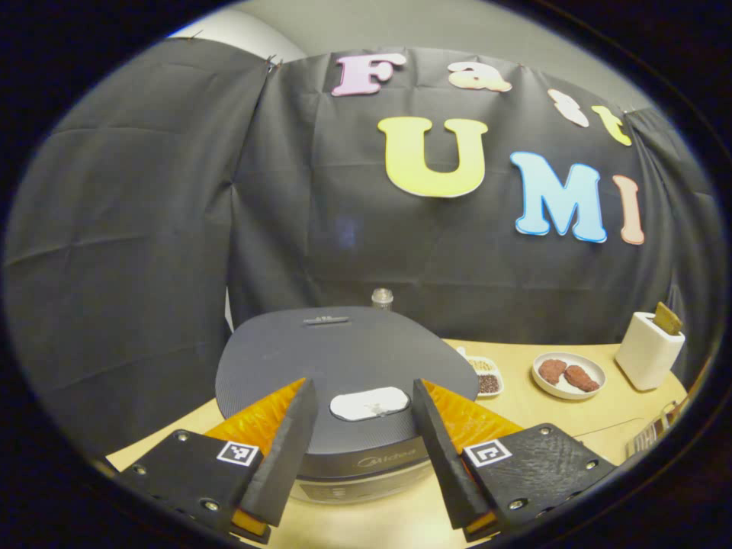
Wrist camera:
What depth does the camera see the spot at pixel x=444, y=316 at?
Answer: Roughly 24 in.
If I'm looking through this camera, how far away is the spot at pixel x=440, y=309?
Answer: Roughly 24 in from the viewpoint.
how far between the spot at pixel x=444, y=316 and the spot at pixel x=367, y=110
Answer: Estimated: 28 in.
